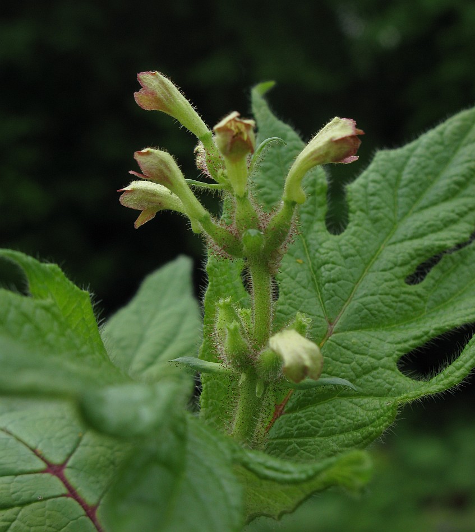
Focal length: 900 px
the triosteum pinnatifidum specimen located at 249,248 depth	0.104 metres
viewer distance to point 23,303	0.089 metres
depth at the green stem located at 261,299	0.106 metres
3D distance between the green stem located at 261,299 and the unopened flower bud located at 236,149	0.018 metres
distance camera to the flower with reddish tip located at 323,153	0.108 metres
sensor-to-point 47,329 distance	0.090 metres
